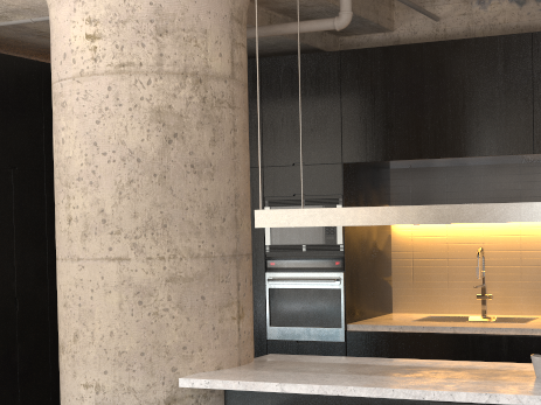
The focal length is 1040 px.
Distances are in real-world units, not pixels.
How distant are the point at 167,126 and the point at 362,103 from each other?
268 centimetres

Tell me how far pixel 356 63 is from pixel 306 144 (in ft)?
2.36

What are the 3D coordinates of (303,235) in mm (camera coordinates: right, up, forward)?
(253, -253, 7965)

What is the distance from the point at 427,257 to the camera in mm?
8553

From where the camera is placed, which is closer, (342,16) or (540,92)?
(342,16)

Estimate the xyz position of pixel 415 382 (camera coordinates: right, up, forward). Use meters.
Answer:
(0.69, -0.86, 4.86)

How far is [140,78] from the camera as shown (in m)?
5.36

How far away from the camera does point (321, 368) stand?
543cm

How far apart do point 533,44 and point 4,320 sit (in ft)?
14.1

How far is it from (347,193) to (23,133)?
2486mm

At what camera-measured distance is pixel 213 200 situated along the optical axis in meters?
5.48

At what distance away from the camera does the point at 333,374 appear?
5.21 m

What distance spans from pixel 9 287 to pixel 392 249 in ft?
10.2

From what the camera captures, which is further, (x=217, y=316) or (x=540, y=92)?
(x=540, y=92)

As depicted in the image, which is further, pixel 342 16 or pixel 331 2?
pixel 331 2

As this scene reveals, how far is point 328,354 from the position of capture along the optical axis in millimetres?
7847

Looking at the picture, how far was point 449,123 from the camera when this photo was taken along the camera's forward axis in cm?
743

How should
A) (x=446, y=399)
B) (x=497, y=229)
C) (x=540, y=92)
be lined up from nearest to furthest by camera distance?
(x=446, y=399) < (x=540, y=92) < (x=497, y=229)

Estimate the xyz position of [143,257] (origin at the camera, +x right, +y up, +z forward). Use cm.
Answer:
(-65, -28, 534)

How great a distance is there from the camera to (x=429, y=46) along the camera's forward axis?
7.51 meters

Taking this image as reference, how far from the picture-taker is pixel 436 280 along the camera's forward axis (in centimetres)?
851

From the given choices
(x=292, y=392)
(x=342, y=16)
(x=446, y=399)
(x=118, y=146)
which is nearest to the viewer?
(x=446, y=399)

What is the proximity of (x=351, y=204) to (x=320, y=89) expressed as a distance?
0.91 meters
